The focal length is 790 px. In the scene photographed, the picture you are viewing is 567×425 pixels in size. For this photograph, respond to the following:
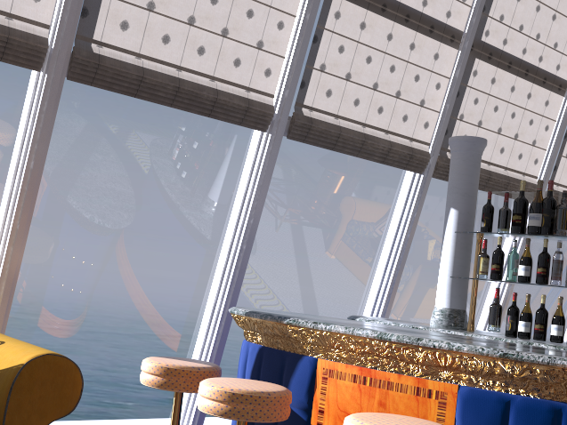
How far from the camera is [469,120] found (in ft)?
20.3

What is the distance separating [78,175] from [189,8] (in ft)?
68.9

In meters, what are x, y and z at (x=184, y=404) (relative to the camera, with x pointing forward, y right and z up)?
(5.29, -0.67, -1.30)

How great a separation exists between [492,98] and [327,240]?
2142cm

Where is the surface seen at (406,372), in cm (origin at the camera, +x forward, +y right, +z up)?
(324, 51, -66)

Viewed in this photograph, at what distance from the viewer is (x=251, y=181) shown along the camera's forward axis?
16.7ft

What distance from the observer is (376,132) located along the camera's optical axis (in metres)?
5.61

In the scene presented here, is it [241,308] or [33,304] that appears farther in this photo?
[33,304]

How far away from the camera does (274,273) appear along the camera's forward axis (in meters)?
27.0

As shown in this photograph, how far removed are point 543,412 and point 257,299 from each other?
78.8ft

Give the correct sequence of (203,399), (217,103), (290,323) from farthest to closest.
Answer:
(217,103), (290,323), (203,399)

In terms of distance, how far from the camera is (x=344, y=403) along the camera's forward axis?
3.41 m

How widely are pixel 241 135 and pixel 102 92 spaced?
4.79 m

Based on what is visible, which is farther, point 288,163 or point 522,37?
point 288,163

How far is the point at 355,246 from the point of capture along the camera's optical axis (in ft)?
91.6

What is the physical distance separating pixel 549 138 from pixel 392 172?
857 inches

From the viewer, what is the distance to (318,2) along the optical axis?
16.4 feet

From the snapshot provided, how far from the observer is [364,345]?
10.9 feet

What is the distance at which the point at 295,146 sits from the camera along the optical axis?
27.7 m

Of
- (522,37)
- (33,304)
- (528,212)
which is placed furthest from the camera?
(33,304)

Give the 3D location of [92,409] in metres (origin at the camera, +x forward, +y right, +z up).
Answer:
(25.30, -6.19, -6.38)

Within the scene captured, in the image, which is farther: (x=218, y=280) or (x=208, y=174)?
(x=208, y=174)

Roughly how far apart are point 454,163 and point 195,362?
1.97 meters
